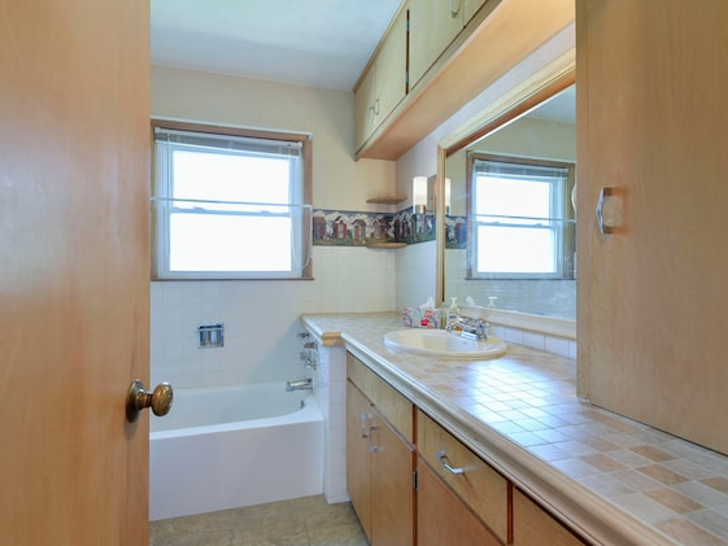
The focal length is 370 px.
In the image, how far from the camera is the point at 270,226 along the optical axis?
250 cm

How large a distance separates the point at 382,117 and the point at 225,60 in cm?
104

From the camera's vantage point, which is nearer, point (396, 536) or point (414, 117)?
point (396, 536)

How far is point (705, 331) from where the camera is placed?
0.58 meters

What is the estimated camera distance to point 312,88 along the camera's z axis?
251cm

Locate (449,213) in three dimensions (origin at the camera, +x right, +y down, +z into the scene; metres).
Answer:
(0.44, -0.31, 1.92)

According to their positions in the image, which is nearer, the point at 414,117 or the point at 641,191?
the point at 641,191

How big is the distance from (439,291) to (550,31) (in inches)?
46.9

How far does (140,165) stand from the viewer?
688mm

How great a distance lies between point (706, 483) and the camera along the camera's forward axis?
492 mm

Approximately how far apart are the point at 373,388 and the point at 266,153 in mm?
1800

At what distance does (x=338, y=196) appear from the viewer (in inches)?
101

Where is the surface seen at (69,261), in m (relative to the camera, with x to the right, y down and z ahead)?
(-0.34, -0.01, 0.43)

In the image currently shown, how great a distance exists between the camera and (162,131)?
230 centimetres

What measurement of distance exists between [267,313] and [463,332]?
1.41 metres

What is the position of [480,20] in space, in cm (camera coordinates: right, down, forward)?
(35, -77, 113)

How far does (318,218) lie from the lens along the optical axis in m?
2.53

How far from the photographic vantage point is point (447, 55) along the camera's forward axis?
1.32 m

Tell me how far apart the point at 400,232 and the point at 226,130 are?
1311 mm

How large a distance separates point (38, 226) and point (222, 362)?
2152mm

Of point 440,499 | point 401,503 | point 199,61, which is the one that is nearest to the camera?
point 440,499

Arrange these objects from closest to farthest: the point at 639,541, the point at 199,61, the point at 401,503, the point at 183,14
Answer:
the point at 639,541
the point at 401,503
the point at 183,14
the point at 199,61

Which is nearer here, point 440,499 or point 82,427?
point 82,427
